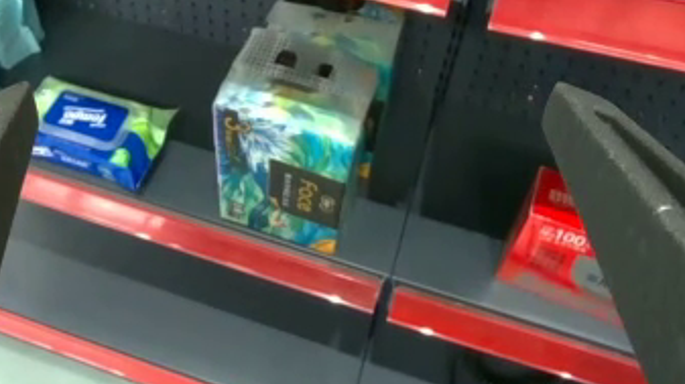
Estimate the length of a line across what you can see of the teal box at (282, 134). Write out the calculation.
Actual size ≈ 13.6 cm
Endpoints: (213, 112), (356, 158)
Apparent size = √((356 − 213)² + (158 − 112)²) = 150 px
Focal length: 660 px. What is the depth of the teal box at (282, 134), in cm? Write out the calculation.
Depth = focal length × actual size / apparent size = 660 × 13.6 / 150 = 59.8 cm
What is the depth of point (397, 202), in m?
0.764
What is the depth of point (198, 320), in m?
1.041
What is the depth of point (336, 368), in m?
1.001
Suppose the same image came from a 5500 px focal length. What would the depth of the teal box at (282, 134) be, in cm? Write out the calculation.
Depth = focal length × actual size / apparent size = 5500 × 13.6 / 150 = 498.7 cm
